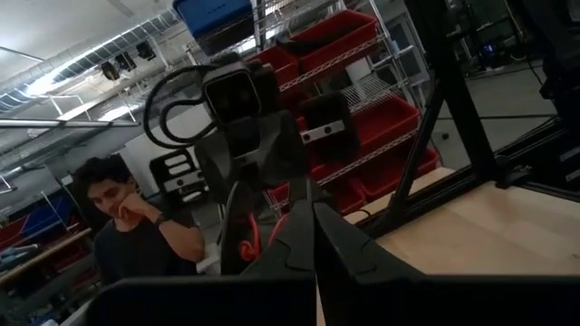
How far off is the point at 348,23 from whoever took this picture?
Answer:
1.99 m
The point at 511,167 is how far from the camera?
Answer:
0.60 m
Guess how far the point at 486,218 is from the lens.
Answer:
0.50 m
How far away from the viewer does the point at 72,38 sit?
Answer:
3.40 m
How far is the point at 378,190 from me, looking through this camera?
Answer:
1.96 m
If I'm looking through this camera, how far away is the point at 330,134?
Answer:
0.27 m
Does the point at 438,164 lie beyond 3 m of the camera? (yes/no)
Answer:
No
